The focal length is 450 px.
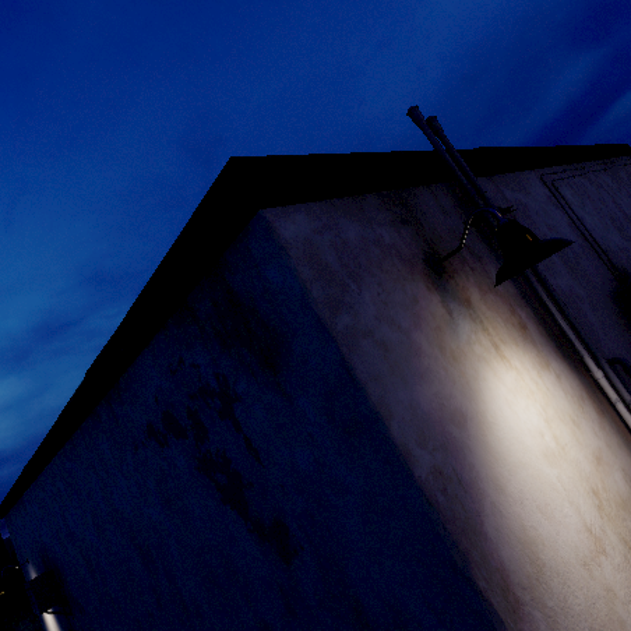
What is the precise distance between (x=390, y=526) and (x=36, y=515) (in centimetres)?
865

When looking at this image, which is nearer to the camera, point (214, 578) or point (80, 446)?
point (214, 578)

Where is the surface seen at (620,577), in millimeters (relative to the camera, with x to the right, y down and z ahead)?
(1614, 1375, 2577)

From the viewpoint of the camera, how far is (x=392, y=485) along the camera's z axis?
6.89 feet

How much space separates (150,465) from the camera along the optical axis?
400 centimetres

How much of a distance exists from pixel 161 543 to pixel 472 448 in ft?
10.8

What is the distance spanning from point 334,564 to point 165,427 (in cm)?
171

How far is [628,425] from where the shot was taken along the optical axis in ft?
10.8

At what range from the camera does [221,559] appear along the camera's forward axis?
3506 mm

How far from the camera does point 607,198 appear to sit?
6627 mm

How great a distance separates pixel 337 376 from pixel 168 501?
2.60 m

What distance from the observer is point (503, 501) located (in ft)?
7.51

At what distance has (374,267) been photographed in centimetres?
252

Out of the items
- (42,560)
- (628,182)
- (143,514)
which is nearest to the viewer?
(143,514)

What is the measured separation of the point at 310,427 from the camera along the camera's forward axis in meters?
2.38

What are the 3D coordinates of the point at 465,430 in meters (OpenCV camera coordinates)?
(0.76, 0.57, 2.36)

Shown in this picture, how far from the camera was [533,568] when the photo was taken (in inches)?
86.9

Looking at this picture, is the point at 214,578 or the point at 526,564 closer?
the point at 526,564

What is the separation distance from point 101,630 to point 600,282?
26.8 ft

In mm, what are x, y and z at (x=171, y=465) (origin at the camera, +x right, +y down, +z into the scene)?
(-1178, 1206, 3697)

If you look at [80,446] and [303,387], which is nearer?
[303,387]

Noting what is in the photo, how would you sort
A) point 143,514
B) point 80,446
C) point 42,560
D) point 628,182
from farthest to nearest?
point 42,560, point 628,182, point 80,446, point 143,514

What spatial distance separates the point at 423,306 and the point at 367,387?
2.54ft
